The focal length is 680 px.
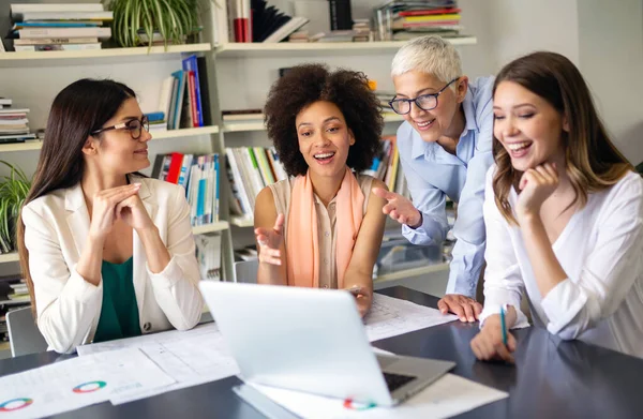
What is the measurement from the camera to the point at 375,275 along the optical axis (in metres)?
3.27

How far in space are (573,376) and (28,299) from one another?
7.67ft

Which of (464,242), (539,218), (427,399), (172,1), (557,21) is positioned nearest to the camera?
(427,399)

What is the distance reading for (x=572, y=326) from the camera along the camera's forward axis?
4.71ft

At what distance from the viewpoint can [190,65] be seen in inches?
122

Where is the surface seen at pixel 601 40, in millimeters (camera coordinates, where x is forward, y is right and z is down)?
(3559, 1463, -884)

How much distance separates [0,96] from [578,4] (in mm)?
2815

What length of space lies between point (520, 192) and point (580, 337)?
1.24ft

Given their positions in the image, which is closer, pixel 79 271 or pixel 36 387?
pixel 36 387

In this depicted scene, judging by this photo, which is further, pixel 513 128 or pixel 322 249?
pixel 322 249

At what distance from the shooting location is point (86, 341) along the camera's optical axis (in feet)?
5.85

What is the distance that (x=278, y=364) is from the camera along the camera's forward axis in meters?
1.23

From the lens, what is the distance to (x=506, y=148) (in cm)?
164

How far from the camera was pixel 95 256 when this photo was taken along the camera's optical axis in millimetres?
1745

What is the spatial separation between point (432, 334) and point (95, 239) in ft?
2.90

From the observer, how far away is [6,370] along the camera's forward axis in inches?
59.2

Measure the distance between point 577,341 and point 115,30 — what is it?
2363 millimetres

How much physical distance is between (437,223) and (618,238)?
0.83 m

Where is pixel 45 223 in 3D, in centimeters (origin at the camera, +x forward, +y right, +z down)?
(187, -76, 4)

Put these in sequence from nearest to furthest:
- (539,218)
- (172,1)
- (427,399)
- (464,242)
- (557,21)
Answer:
(427,399) → (539,218) → (464,242) → (172,1) → (557,21)

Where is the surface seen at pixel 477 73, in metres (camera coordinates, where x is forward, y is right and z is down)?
(3.89, 0.89, -0.78)

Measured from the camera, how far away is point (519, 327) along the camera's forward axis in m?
1.56

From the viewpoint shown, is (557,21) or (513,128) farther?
(557,21)
